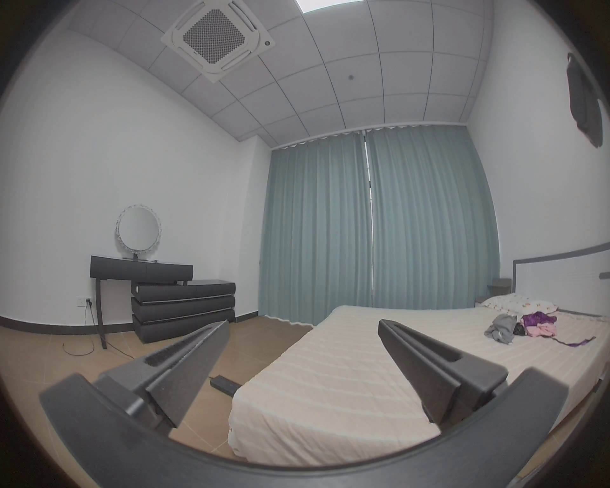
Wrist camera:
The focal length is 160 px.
Prompt: Does the spot at (415, 285) appear deeper in the image than the spot at (357, 383)?
Response: yes

Prompt: checking depth order, the spot at (185, 124) or the spot at (158, 282) nearer the camera?
Response: the spot at (158, 282)

Prompt: Depth estimate for the spot at (340, 207), please. Answer in feet.
Response: about 7.0 feet

Prompt: So how far away from us is the spot at (280, 254) in this picture (feet)?
Response: about 7.8 feet

Prompt: is the spot at (268, 281) further away than 20 feet from cam
Response: no

